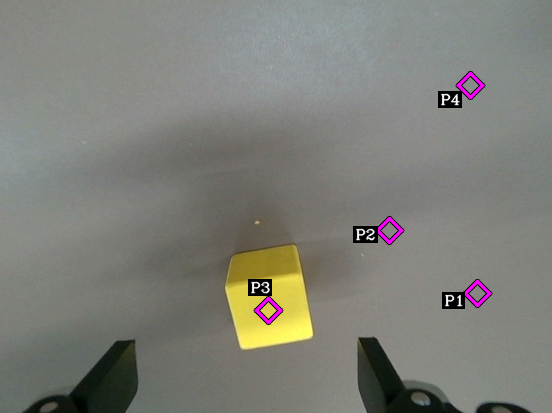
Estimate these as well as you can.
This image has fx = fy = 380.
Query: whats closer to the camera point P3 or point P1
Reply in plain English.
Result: point P3
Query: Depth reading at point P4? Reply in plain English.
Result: About 9.7 inches from the camera.
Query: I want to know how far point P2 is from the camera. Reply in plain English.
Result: Estimated at 10.8 inches.
